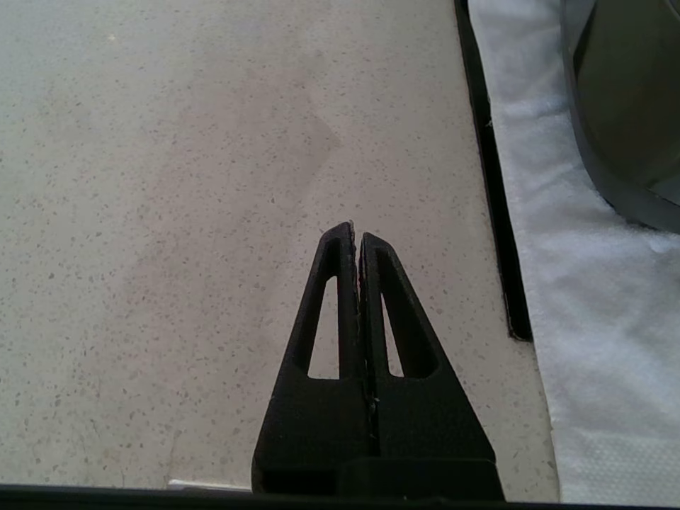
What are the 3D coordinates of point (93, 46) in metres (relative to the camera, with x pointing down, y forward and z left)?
(-0.204, 0.435, 0.242)

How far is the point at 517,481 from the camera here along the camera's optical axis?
10.50 inches

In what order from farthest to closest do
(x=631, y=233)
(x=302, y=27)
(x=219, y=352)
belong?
(x=302, y=27), (x=631, y=233), (x=219, y=352)

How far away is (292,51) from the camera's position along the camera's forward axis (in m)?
0.458

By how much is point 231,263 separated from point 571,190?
0.882 ft

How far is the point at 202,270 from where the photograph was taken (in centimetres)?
31.7

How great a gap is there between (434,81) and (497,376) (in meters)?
0.286

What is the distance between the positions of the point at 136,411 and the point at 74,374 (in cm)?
4.8

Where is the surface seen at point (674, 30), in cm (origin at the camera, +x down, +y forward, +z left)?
(-11.4, 24.8, -17.0)

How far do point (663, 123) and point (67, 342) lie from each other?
383mm

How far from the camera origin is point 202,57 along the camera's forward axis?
0.441 meters

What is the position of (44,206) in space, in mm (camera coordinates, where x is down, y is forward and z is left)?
(-37, 333, 224)

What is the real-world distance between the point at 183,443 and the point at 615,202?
32.9 cm

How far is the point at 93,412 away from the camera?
262 millimetres

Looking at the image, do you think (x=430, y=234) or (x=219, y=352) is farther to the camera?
(x=430, y=234)

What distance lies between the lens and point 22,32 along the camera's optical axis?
0.437 metres

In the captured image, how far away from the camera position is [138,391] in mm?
271

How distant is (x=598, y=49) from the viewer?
0.311 metres

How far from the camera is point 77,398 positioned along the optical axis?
266 millimetres

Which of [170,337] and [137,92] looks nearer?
[170,337]

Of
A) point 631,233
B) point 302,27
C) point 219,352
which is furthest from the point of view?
point 302,27

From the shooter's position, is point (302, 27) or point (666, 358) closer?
point (666, 358)

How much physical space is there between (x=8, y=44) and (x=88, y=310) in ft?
1.041
